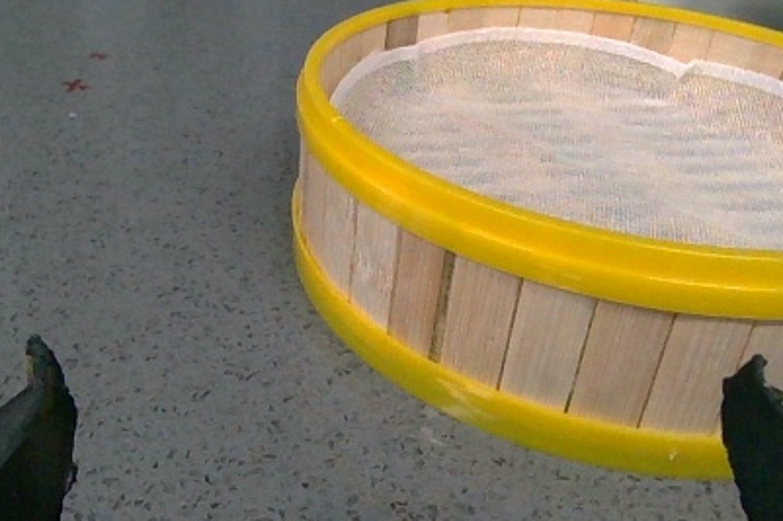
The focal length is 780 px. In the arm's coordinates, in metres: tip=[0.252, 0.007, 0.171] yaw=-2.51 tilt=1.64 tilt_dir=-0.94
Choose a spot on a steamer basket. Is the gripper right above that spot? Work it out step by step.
Steamer basket: at (580, 342)
Going straight down, the gripper lands: below the picture
Offset right in the picture ≈ 0.054 m
Offset up in the picture ≈ 0.074 m
Picture right, in the arm's axes = (cos(yaw), sin(yaw)) = (cos(-2.51), sin(-2.51)) = (-0.807, -0.590)
Picture up, in the arm's axes = (-sin(yaw), cos(yaw)) = (0.590, -0.807)
Move = offset right · picture right + offset up · picture up = 0.054 · (-0.807, -0.590) + 0.074 · (0.590, -0.807) = (0.000, -0.092) m
New position = tip + move = (0.252, 0.007) + (0.000, -0.092) = (0.252, -0.085) m
Distance to move = √(0.000² + (-0.092)²) = 0.092 m
Lined up (within 0.02 m)? 0.092 ≥ 0.02, so no
